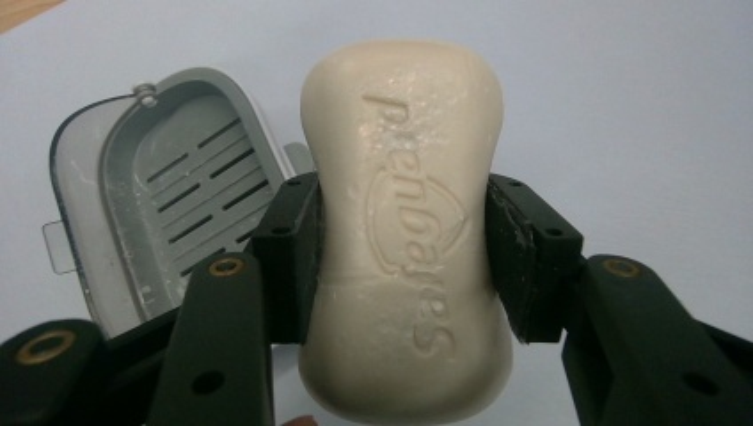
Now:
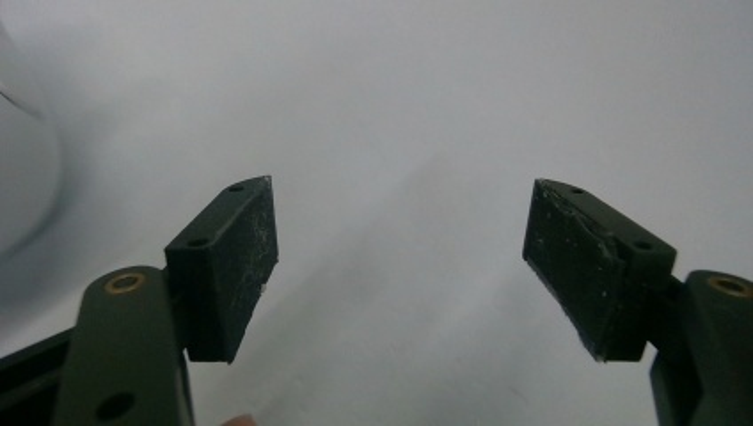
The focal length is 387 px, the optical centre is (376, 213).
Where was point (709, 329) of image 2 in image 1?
on the gripper
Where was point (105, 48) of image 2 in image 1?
[298, 136]
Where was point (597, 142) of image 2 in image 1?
[730, 255]
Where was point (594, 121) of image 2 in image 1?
[730, 232]
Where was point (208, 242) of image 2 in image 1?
on the gripper
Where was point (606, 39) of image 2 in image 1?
out of view
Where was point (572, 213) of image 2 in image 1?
on the gripper
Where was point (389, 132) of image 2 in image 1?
hidden
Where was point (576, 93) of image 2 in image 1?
[716, 201]
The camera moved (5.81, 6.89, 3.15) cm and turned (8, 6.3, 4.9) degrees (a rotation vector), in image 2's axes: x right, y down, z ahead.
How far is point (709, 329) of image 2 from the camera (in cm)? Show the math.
Same point in image 1: it moves with the camera, so can't triangulate
Depth by eye ≈ 6.0 cm
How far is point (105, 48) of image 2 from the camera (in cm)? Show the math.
Same point in image 1: (298, 136)
Lens distortion: small
With the camera's turn undone = (298, 136) rotated by (-8, -6.3, -4.9) degrees = (250, 198)
Shift in y = 198 - 48 = 150 px
Pixels from centre = 198 - 213 = -15 px
Depth = (focal length × move down - pixels from centre × move ahead) / shift = (387 × 6.89 - (-15) × 3.15) / 150 = (2666.43 - (-47.25)) / 150 = 2713.68 / 150 = 18.1 cm
